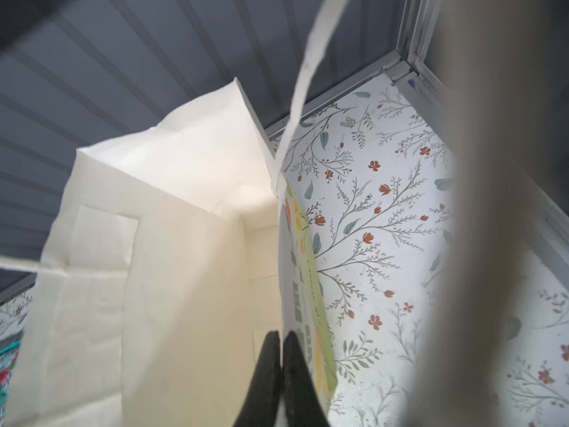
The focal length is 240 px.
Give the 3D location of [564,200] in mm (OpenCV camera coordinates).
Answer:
(376, -17, 324)

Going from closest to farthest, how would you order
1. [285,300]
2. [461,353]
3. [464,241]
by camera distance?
[285,300] → [461,353] → [464,241]

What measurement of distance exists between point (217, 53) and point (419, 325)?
0.426m

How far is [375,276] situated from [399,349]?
87 millimetres

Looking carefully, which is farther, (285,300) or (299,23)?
(299,23)

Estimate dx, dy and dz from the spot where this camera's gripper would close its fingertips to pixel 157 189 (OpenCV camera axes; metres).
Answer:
(-0.115, -0.070, 0.123)

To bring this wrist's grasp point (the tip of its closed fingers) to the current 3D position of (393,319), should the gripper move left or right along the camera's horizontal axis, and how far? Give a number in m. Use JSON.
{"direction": "right", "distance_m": 0.145}

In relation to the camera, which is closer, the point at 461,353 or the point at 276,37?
the point at 461,353

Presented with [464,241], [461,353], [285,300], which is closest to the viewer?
[285,300]

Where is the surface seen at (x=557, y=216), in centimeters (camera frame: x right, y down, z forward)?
(36.6, 0.4, 32.4)

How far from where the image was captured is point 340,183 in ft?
1.263

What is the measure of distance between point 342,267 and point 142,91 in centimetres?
35.9

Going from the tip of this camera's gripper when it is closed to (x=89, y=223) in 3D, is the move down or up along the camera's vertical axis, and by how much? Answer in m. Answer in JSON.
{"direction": "up", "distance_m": 0.042}

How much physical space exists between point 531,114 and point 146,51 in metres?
0.489

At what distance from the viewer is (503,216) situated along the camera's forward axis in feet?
1.036

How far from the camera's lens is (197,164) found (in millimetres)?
198

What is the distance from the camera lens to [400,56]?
0.435 meters

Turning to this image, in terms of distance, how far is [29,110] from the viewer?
28.2cm

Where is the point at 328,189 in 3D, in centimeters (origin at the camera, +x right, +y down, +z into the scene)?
(7.0, -3.7, 38.8)

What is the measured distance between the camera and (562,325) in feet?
0.898

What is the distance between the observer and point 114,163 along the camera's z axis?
18.6 centimetres

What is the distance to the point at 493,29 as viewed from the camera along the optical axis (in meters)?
0.302

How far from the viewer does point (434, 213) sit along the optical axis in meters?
0.337

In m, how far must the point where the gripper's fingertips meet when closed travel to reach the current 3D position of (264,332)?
0.191

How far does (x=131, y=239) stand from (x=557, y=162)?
491mm

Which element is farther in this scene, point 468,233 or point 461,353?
point 468,233

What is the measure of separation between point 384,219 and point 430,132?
147mm
